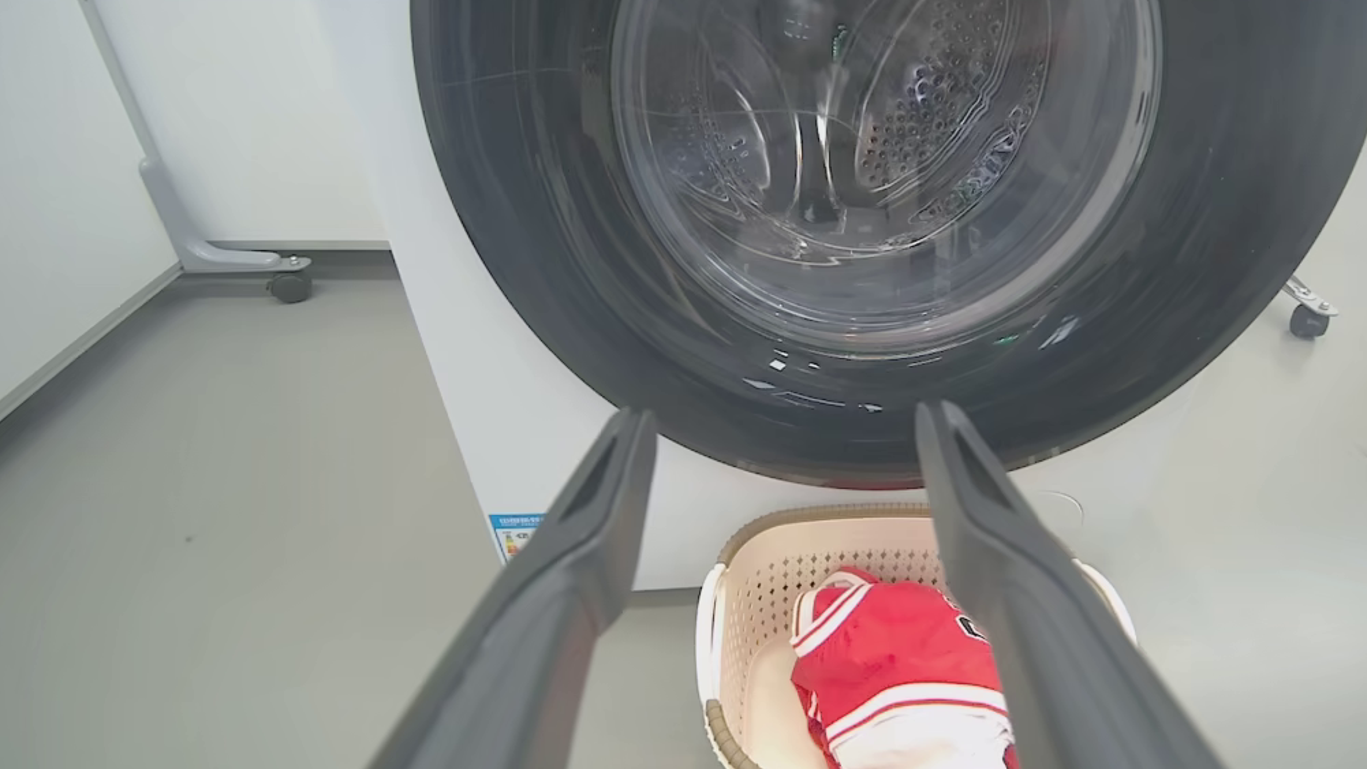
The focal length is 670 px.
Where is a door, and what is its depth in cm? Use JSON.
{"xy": [783, 415], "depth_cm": 42.7}
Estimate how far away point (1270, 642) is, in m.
0.586
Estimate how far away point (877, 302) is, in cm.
45.0
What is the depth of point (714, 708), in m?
0.378
